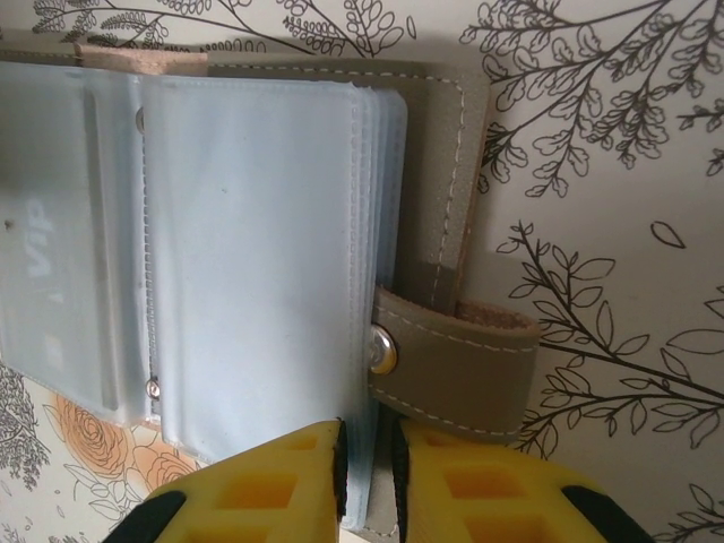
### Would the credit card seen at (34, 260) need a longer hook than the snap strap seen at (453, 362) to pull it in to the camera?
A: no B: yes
B

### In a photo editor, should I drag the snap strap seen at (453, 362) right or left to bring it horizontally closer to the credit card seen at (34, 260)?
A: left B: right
A

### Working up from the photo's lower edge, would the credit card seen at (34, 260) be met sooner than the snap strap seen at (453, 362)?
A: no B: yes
A

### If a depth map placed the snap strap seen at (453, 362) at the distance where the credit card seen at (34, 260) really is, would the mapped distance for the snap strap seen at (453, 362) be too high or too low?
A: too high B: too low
A

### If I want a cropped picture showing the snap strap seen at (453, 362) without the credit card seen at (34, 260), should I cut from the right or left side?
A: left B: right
A

